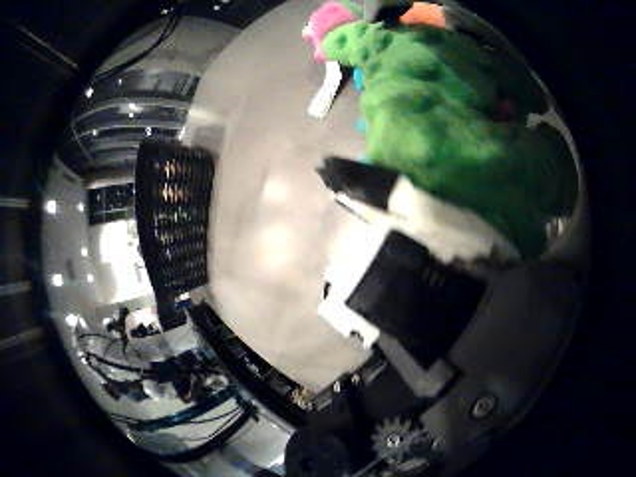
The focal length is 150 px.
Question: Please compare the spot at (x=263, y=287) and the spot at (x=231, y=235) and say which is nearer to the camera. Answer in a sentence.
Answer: The spot at (x=263, y=287) is closer.

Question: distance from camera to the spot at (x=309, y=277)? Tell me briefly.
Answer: About 0.133 m from the camera.

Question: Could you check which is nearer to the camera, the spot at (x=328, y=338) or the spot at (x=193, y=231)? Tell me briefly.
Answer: Going with the spot at (x=328, y=338).

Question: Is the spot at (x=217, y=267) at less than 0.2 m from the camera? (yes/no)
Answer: No

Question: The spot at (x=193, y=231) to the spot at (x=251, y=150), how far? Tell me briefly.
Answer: 0.207 m

